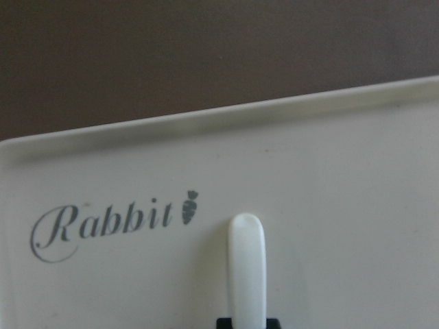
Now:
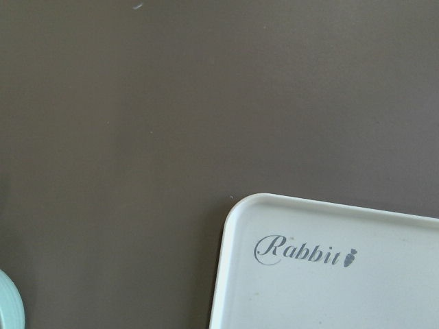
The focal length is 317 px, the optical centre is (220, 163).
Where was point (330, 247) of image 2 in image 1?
[154, 200]
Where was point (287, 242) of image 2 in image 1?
[81, 214]
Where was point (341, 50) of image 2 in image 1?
out of view
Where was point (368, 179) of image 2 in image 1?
[185, 71]
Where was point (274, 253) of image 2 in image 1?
[64, 238]
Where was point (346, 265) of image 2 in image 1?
[186, 221]
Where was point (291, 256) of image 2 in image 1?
[93, 235]
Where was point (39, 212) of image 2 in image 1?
out of view
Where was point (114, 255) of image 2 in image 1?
out of view
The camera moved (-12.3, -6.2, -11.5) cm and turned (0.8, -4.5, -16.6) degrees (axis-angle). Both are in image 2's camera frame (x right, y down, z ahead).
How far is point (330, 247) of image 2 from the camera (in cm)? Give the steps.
Same point in image 1: (154, 200)
Lens distortion: small
With the camera's turn undone = (154, 200) rotated by (-0.8, 4.5, 16.6) degrees = (171, 187)
Parallax in x = 171 - 330 = -159 px
Pixels from centre = 171 - 220 = -49 px
Depth = (focal length * move right - pixels from centre * move ahead) / parallax = (317 * (-12.3) - (-49) * (-11.5)) / (-159) = (-3899.1 - 563.5) / (-159) = -4462.6 / (-159) = 28.1 cm
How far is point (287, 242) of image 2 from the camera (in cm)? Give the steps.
Same point in image 1: (81, 214)
Lens distortion: small
With the camera's turn undone = (81, 214) rotated by (-0.8, 4.5, 16.6) degrees = (100, 180)
Parallax in x = 100 - 287 = -187 px
Pixels from centre = 100 - 220 = -120 px
Depth = (focal length * move right - pixels from centre * move ahead) / parallax = (317 * (-12.3) - (-120) * (-11.5)) / (-187) = (-3899.1 - 1380) / (-187) = -5279.1 / (-187) = 28.2 cm
